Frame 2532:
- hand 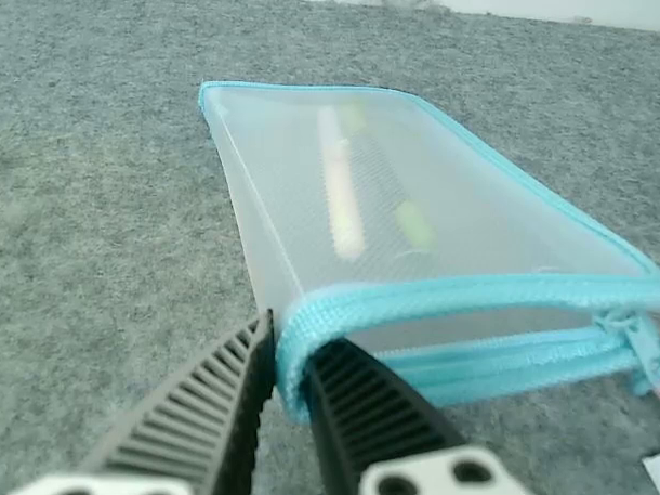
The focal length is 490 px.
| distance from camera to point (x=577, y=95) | 320mm. |
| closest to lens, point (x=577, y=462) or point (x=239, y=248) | Point (x=577, y=462). |
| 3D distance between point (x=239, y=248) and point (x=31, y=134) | 135mm. |
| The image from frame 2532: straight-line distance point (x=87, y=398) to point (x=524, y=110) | 283mm. |
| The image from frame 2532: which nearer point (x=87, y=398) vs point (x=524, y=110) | Point (x=87, y=398). |
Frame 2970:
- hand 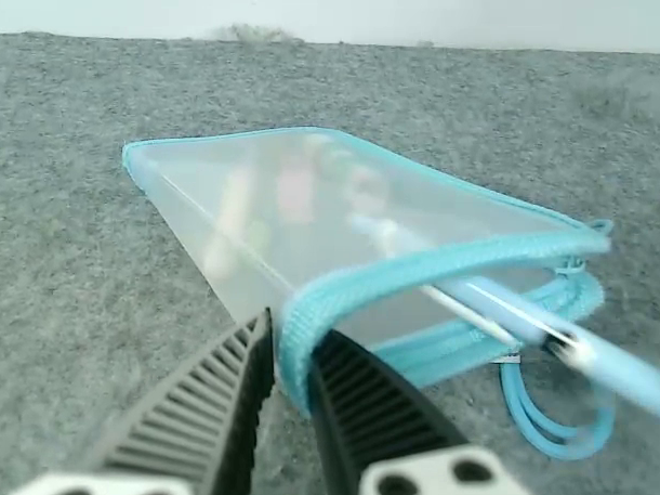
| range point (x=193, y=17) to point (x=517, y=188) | 262mm. |
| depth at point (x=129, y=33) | 364mm. |
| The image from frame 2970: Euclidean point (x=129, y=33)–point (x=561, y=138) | 323mm. |
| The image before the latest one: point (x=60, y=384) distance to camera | 182mm. |
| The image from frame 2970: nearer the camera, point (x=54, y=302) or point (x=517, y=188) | Point (x=54, y=302). |
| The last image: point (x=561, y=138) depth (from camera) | 348mm. |
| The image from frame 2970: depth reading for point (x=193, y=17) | 364mm. |
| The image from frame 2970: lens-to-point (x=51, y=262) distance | 232mm. |
